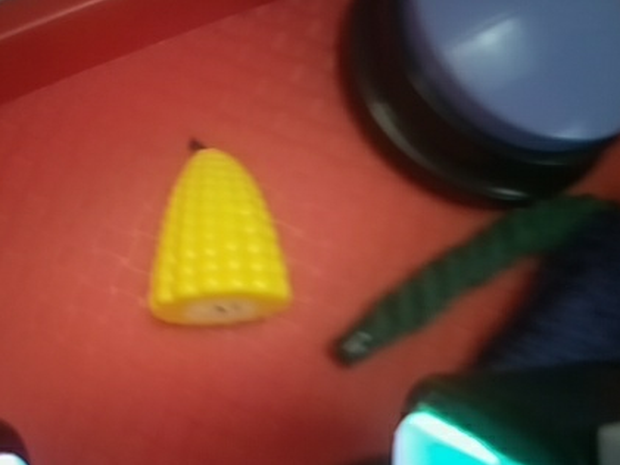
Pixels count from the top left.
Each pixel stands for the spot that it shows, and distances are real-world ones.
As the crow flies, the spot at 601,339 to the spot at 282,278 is 3.3 inches.
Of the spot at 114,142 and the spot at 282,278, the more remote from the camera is the spot at 114,142.
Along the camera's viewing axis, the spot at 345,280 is 5.4 inches out.
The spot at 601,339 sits 5.1 inches from the camera.
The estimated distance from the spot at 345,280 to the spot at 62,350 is 3.1 inches.
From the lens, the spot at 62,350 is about 4.5 inches away.
